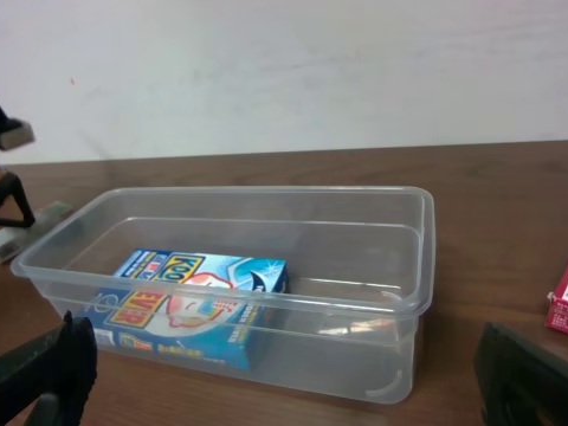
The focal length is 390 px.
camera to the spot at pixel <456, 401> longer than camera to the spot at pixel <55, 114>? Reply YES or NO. NO
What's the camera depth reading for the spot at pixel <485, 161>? approx. 19.9 inches
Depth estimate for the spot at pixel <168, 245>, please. approx. 16.3 inches
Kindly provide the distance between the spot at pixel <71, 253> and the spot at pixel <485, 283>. approx. 14.4 inches
